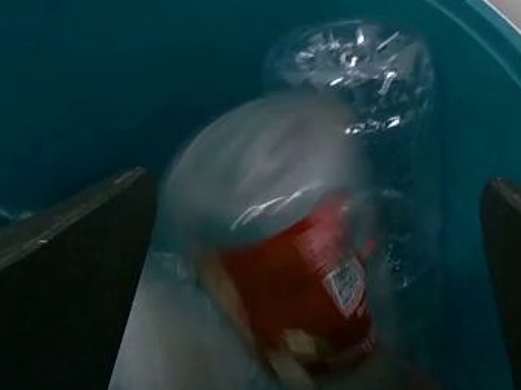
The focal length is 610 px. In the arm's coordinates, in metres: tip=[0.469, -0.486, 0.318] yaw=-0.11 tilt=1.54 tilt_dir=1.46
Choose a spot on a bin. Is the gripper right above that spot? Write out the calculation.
Bin: at (47, 57)
Where the gripper would land: (299, 250)
Error right in the picture ≈ -0.102 m
Error up in the picture ≈ 0.085 m
Picture right, in the arm's axes = (cos(yaw), sin(yaw)) = (cos(-0.11), sin(-0.11)) = (0.994, -0.110)
Picture up, in the arm's axes = (-sin(yaw), cos(yaw)) = (0.110, 0.994)
Move = error right × picture right + error up × picture up = -0.102 × (0.994, -0.110) + 0.085 × (0.110, 0.994) = (-0.092, 0.096) m
Goal = tip + move = (0.469, -0.486) + (-0.092, 0.096) = (0.377, -0.390) m
Distance to move = √((-0.092)² + 0.096²) = 0.133 m
Lined up (within 0.02 m)? 0.133 ≥ 0.02, so no
